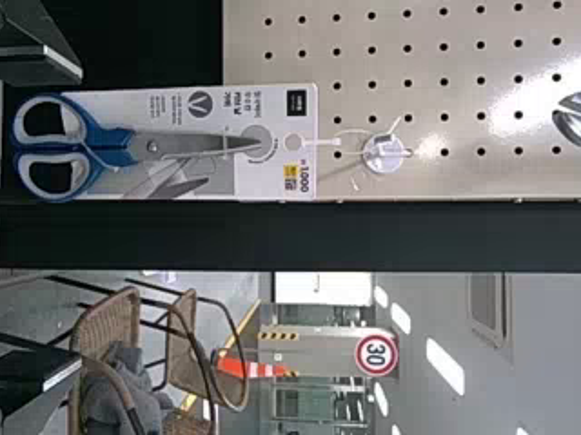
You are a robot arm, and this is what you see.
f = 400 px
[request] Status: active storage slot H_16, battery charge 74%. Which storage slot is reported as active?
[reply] The active storage slot is H_16.
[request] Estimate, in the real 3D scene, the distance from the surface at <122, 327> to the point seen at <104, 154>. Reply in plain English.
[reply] Roughly 119.6 centimeters in a straight line.
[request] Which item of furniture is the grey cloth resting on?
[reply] A woven chair.
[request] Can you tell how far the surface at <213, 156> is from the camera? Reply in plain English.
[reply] I'd estimate 25.0 centimeters.
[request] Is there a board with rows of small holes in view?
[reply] Yes, there is.
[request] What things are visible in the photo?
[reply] The photo shows packaged scissors, a perforated board, woven chairs, a grey cloth, a round sign, an orange-red and white striped object and ceiling lights.
